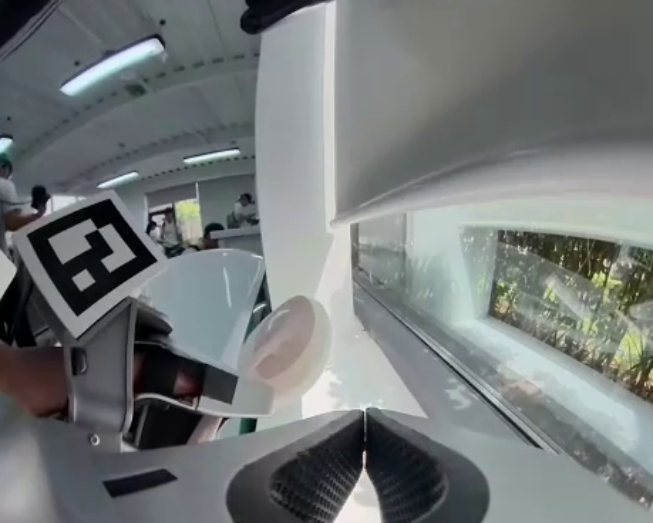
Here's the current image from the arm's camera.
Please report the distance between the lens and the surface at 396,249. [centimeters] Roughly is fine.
90 cm
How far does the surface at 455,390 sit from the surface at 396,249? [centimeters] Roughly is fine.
69 cm
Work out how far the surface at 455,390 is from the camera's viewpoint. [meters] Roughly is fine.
0.27 m
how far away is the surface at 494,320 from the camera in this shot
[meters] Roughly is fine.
0.45 m
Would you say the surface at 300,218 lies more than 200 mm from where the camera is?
Yes
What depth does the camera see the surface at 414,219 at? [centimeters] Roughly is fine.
78 cm
